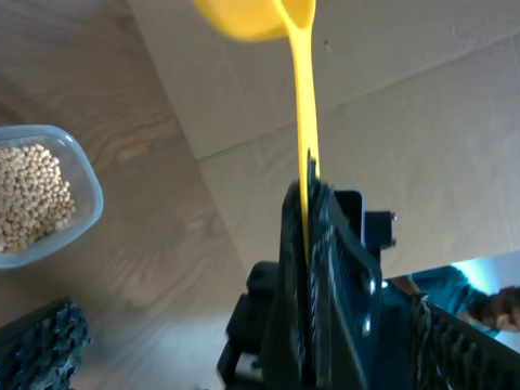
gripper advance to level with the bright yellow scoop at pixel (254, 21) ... 0.04 m
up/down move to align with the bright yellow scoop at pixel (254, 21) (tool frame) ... 0.07 m up
